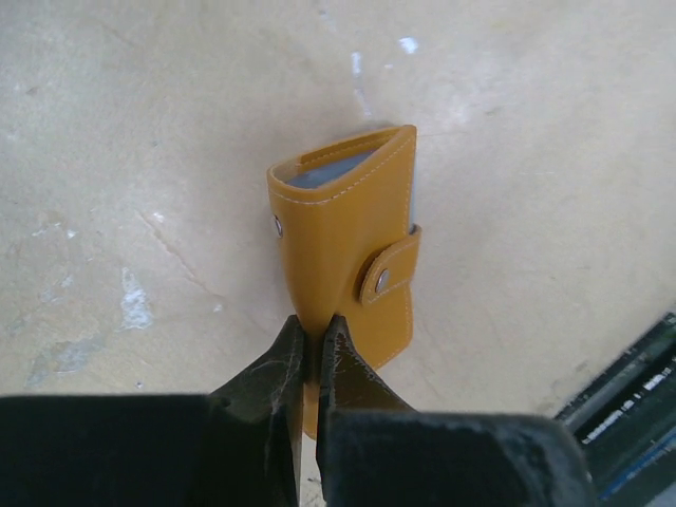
Q: How long would a straight line from the surface at (287, 22) to the surface at (187, 142) be?
A. 13.4 cm B. 8.7 cm C. 5.7 cm D. 20.5 cm
A: C. 5.7 cm
Q: Tell me whether the surface at (98, 290) is closer to the camera than the surface at (287, 22).
A. Yes B. No
A: B. No
Q: The surface at (97, 201) — depth?
A. 10.2 cm B. 15.7 cm C. 6.7 cm
A: B. 15.7 cm
Q: What's the z-distance of the surface at (341, 70) from the camera?
A. 87.6 cm B. 15.7 cm C. 27.8 cm D. 49.4 cm
A: B. 15.7 cm
Q: i need the depth for the surface at (125, 110)
A. 14.7 cm B. 30.7 cm
A: A. 14.7 cm
Q: Please report the distance between the lens and the surface at (187, 142).
A. 3.7 cm B. 7.6 cm C. 15.5 cm
A: C. 15.5 cm
Q: please estimate depth for the surface at (444, 54)
A. 9.2 cm B. 16.3 cm C. 3.0 cm D. 5.2 cm
A: B. 16.3 cm
